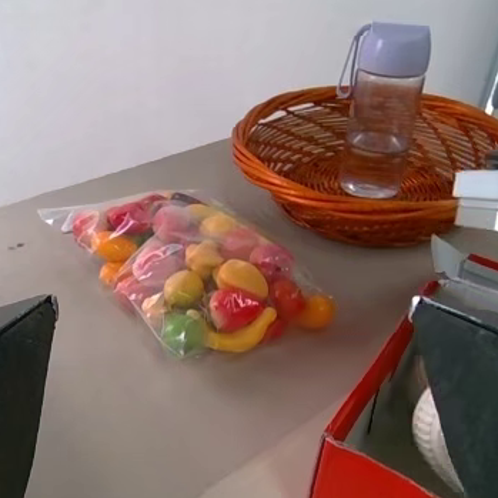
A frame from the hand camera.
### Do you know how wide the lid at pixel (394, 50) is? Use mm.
The width of the lid at pixel (394, 50) is 53mm.

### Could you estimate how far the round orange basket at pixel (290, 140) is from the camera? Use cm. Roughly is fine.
The camera is separated from the round orange basket at pixel (290, 140) by 56cm.

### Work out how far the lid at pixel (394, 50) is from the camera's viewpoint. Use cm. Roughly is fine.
The camera sees the lid at pixel (394, 50) at a depth of 44cm.

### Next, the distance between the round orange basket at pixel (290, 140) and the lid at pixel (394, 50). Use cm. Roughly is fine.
The segment joining the round orange basket at pixel (290, 140) and the lid at pixel (394, 50) has a length of 15cm.

